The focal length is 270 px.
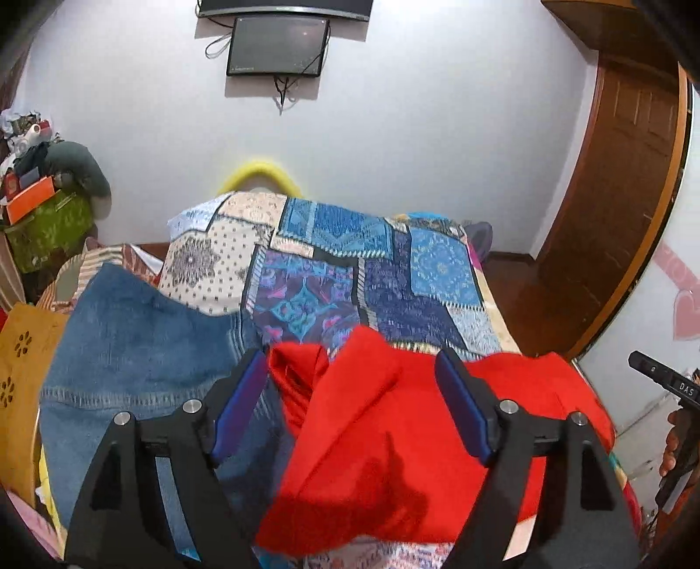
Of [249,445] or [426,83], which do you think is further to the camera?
[426,83]

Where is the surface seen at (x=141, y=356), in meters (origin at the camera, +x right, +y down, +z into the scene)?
(-0.186, 0.066, 0.177)

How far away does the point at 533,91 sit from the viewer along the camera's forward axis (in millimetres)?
1027

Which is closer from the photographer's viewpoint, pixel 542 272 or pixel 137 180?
pixel 137 180

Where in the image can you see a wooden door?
[613, 210]

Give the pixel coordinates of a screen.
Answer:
(278, 46)

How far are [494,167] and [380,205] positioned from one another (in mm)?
763

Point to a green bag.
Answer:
(48, 219)

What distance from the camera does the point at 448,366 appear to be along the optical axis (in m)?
0.097

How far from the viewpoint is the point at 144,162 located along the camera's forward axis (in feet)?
2.915

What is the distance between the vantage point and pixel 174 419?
0.202 ft

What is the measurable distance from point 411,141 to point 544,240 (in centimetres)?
143.3

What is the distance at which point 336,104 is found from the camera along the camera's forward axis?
0.993 m

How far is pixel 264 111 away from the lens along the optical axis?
941mm

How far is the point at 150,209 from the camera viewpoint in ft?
3.421

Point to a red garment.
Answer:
(394, 438)

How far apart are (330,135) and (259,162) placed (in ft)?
1.126

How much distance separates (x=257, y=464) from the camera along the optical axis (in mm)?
145

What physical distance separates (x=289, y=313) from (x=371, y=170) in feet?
3.435

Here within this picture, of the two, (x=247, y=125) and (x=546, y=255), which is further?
(x=546, y=255)

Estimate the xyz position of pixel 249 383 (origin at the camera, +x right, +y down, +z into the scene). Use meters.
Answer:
(-0.038, 0.037, 0.090)

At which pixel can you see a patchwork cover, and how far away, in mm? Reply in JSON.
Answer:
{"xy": [333, 272], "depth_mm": 498}
